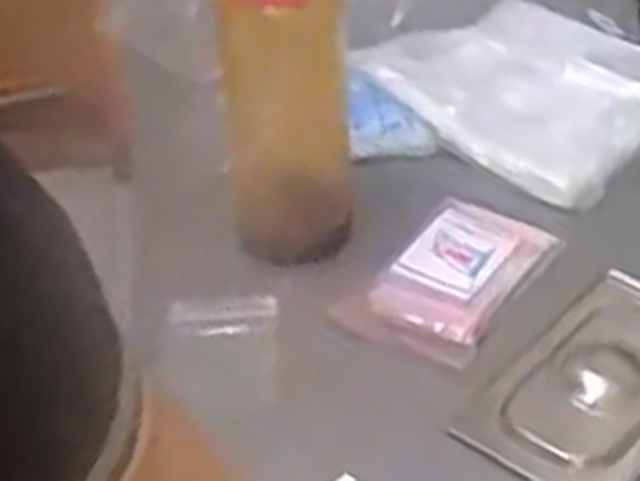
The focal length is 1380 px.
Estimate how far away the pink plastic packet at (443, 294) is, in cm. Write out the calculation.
Edges: (329, 315), (560, 243)
True size ≈ 16.3 cm
Size in the image = √((560 − 329)² + (315 − 243)²) = 242 px
Distance from the camera = focal length × true size ÷ size in the image = 1380 × 16.3 ÷ 242 = 93.0 cm
